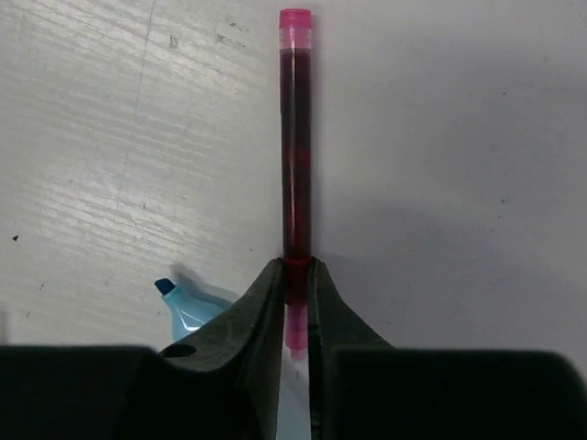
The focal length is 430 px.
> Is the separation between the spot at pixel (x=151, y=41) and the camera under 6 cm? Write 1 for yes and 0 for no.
0
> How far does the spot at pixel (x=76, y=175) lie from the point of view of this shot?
14.0 cm
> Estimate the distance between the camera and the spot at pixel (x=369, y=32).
12.4 cm
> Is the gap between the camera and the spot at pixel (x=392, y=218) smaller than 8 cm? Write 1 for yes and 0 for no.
0
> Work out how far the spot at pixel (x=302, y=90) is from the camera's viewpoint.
12.7 cm
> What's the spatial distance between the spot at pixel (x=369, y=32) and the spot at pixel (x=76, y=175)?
10.2 cm
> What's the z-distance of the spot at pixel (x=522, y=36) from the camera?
12.3 cm
